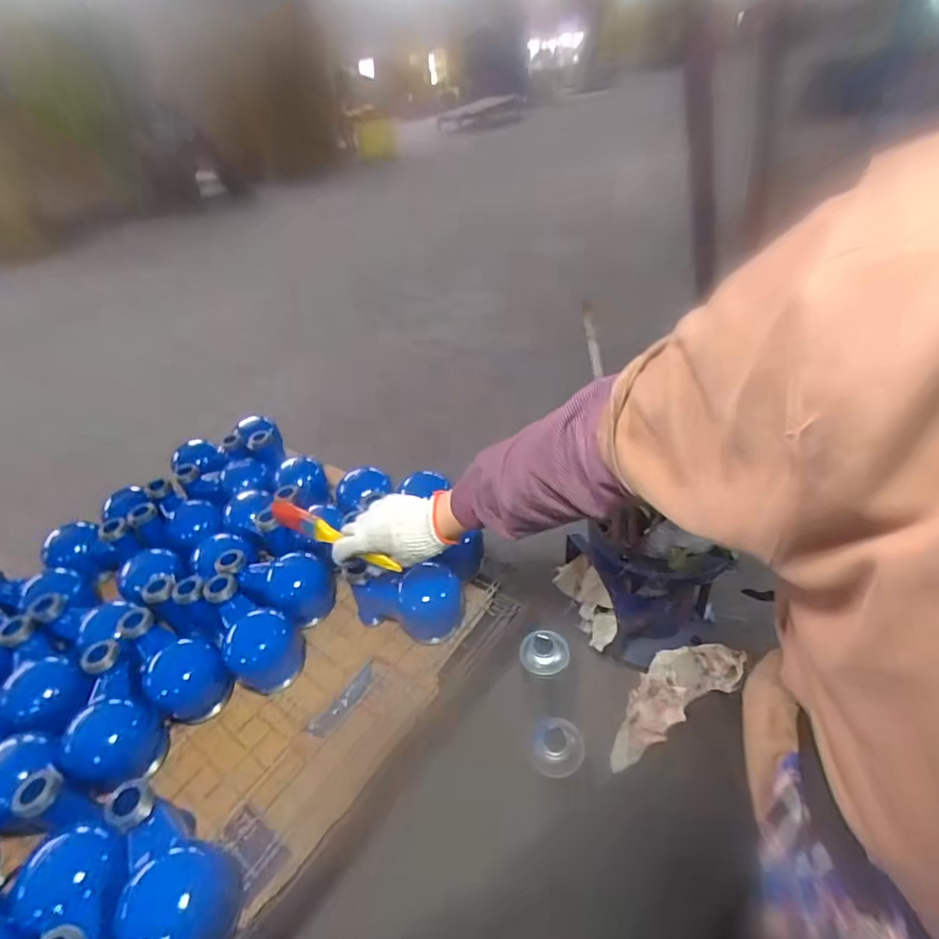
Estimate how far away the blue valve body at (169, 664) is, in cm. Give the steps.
Edges: (118, 629), (233, 684)
True span across the view ≈ 16.9 cm
Apparent span = sqrt((233 - 118)^2 + (684 - 629)^2) = 127 px
Focal length ≈ 520 px
Depth = focal length * true span / apparent span = 520 * 16.9 / 127 = 69.2 cm
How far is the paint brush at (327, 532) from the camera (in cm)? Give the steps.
Edges: (271, 505), (400, 572)
True span across the view ≈ 17.2 cm
Apparent span = sqrt((400 - 271)^2 + (572 - 505)^2) = 145 px
Depth = focal length * true span / apparent span = 520 * 17.2 / 145 = 61.7 cm
